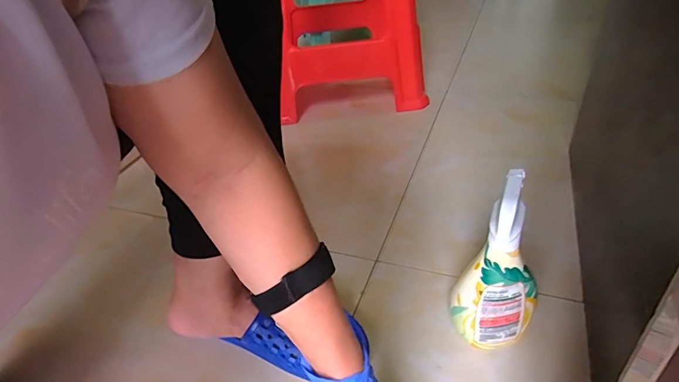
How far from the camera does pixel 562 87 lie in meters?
0.97

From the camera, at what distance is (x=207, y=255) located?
0.47 m

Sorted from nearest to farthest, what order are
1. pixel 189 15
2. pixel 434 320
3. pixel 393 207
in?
1. pixel 189 15
2. pixel 434 320
3. pixel 393 207

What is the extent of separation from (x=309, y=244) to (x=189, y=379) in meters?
0.30

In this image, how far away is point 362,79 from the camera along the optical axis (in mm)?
1080

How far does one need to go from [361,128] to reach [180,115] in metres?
0.75

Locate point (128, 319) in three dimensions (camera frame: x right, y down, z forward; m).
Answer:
(-0.285, 0.174, 0.586)

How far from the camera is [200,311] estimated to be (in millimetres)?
489

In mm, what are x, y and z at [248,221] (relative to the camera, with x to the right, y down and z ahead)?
(-65, 22, 313)

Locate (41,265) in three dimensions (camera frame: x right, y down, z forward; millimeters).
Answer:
(-139, 35, 202)

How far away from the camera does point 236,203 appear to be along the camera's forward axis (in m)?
0.31

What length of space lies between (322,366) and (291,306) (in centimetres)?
5.7

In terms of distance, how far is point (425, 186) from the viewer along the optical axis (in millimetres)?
756

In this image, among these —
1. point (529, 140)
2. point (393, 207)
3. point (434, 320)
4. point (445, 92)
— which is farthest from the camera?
point (445, 92)

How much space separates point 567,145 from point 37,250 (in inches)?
33.87

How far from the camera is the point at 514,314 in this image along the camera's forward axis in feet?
1.55

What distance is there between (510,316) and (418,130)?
1.732 feet

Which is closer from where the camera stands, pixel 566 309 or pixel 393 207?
pixel 566 309

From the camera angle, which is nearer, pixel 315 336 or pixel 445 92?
pixel 315 336

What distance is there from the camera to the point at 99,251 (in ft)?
2.38

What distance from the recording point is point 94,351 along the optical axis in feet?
1.83

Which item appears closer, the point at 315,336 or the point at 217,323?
the point at 315,336

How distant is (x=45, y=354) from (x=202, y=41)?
1.735ft
